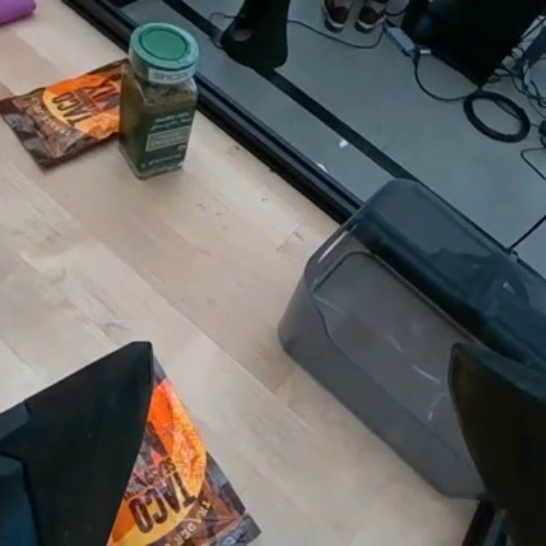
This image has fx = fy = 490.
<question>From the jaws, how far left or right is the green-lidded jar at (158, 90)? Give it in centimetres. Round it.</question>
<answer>7 left</answer>
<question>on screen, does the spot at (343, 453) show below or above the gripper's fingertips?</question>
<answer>below</answer>
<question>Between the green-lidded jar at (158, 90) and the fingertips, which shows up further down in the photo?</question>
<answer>the fingertips</answer>
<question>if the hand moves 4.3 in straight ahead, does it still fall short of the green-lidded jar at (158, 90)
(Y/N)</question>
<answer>Y</answer>
